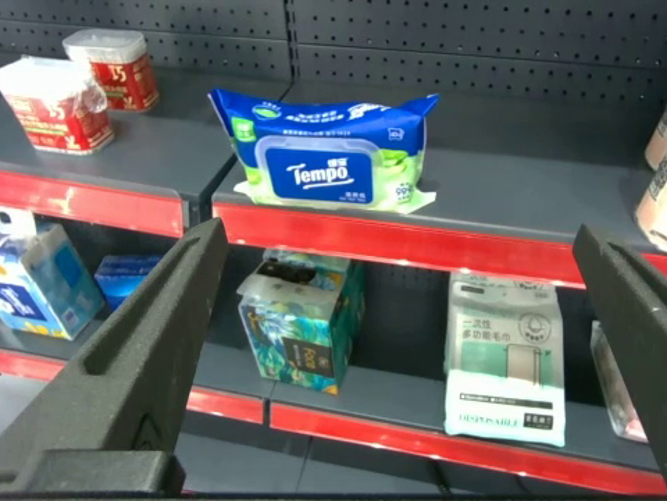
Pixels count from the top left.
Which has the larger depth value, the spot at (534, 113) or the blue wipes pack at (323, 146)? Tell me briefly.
The spot at (534, 113), it's more distant.
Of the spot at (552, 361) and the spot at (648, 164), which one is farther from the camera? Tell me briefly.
The spot at (552, 361) is the farther one.
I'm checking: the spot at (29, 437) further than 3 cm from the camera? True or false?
true
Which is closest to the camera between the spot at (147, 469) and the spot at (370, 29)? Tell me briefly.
The spot at (147, 469) sits closer.
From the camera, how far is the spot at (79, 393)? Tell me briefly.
7.8 cm.
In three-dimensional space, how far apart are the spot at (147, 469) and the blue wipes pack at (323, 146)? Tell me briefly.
Roughly 34.3 cm.
